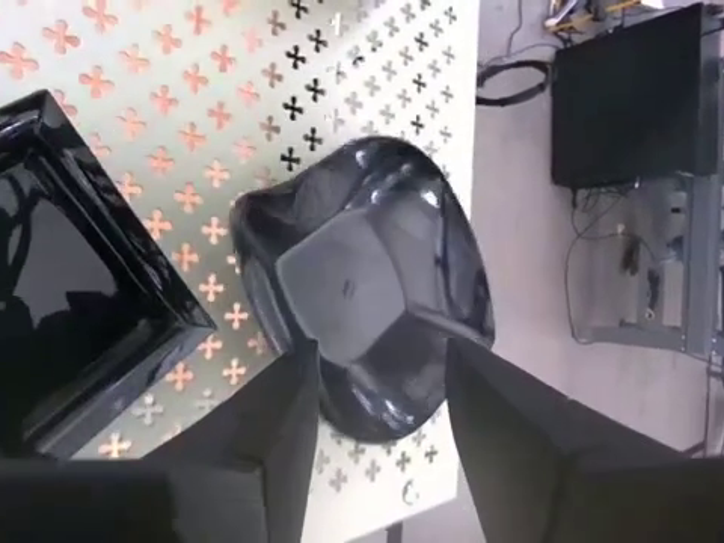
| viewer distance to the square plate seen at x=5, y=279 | 98 mm |
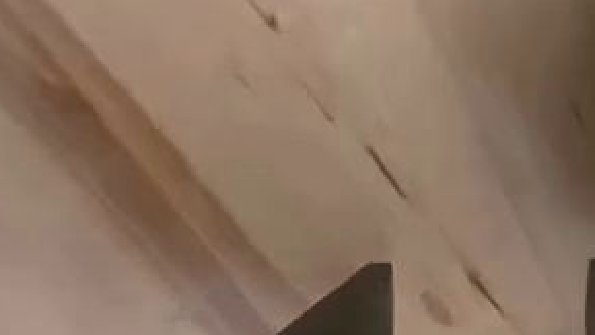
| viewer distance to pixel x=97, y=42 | 90 mm |
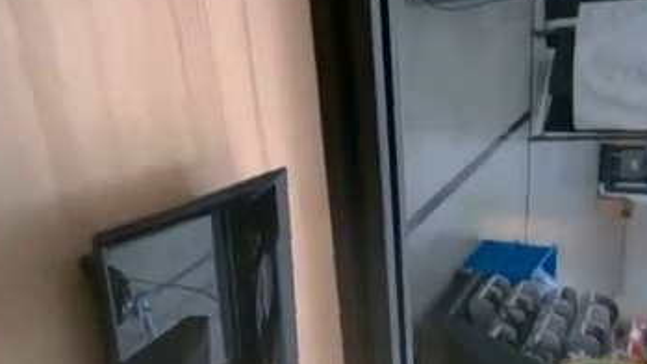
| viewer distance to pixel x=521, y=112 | 4116 mm |
